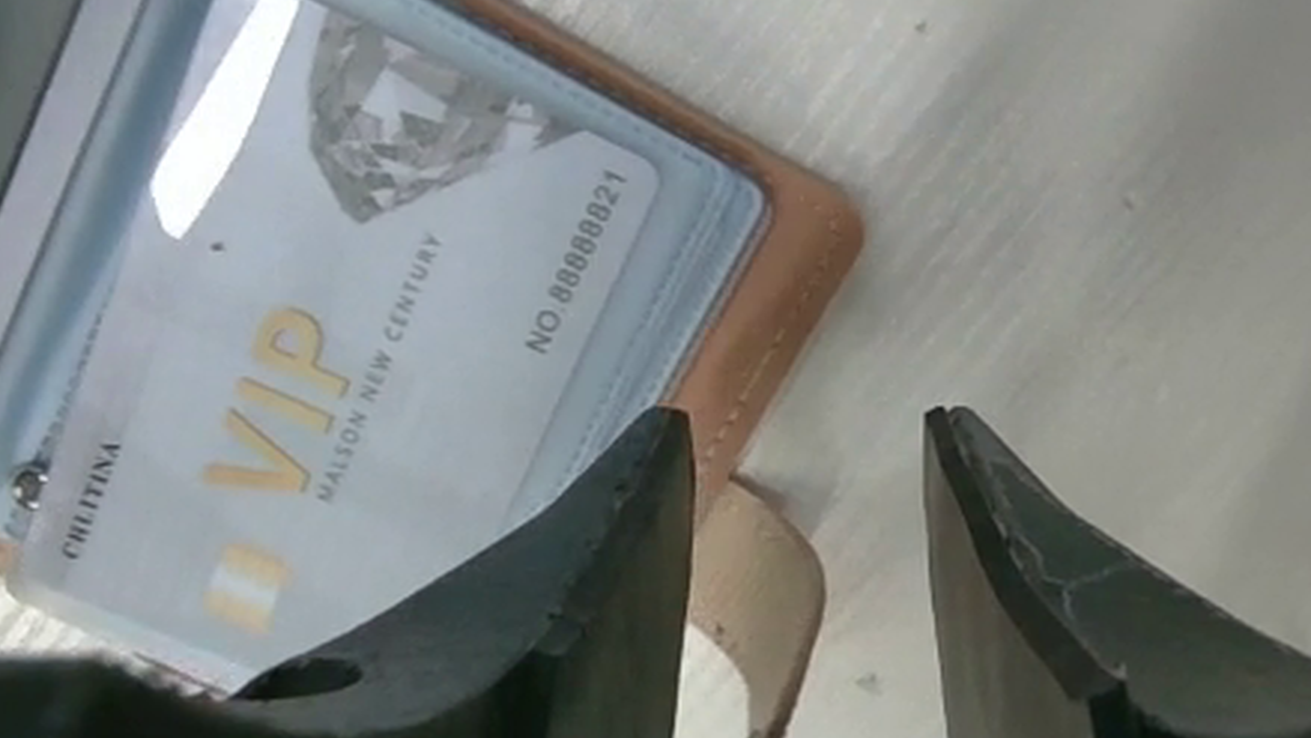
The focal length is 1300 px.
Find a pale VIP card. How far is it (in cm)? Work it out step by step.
Position in the image: (389, 228)
Opposite edges: (119, 281), (537, 459)
Size in pixels = √((537 - 119)² + (459 - 281)²) = 454 px
Real size ≈ 5.4 cm
Depth = focal length · real size / size in pixels = 1300 · 5.4 / 454 = 15.5 cm
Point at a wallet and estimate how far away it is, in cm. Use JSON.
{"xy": [132, 237], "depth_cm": 15.4}
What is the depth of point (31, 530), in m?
0.164
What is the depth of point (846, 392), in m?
0.170
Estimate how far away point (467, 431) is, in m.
0.162
